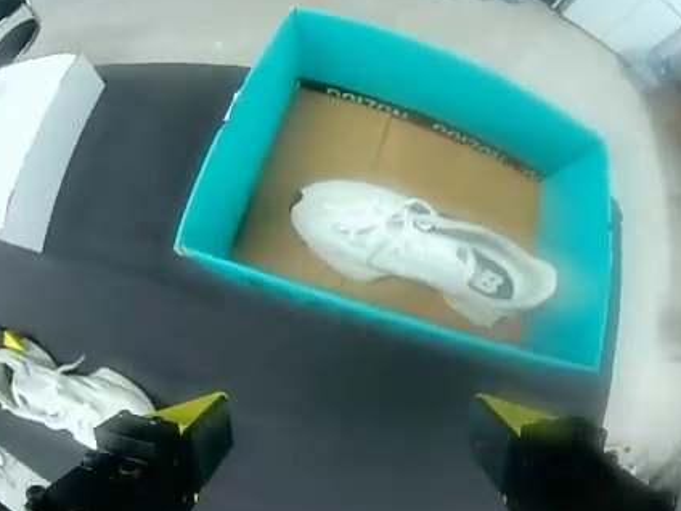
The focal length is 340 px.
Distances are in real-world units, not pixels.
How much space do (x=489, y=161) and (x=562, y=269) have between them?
190 millimetres

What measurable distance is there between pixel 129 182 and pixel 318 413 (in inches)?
15.47

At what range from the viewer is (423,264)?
1.061 feet

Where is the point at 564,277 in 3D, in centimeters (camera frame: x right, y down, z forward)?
(27.6, 2.3, 35.3)

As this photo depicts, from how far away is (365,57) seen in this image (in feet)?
1.144

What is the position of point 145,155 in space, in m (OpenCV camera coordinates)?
(-0.273, -0.143, 0.404)

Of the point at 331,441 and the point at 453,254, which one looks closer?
the point at 453,254

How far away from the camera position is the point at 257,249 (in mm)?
390

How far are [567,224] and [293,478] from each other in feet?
1.569

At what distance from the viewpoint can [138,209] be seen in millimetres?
391

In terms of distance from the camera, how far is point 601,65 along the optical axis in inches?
64.53

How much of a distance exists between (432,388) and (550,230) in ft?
0.883

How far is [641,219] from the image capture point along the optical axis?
138.8cm

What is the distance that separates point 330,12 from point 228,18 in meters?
0.513

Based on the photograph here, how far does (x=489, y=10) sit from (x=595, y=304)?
7.061ft

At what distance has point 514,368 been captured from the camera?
0.403 metres

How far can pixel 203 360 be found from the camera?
36.8cm

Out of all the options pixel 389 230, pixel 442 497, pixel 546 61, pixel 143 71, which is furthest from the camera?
pixel 546 61

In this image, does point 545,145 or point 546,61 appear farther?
point 546,61

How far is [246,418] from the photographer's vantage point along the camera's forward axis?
361 mm

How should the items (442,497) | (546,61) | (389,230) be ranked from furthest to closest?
(546,61), (442,497), (389,230)

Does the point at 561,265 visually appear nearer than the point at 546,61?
Yes

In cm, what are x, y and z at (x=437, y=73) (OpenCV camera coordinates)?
(10.8, -21.0, 33.7)
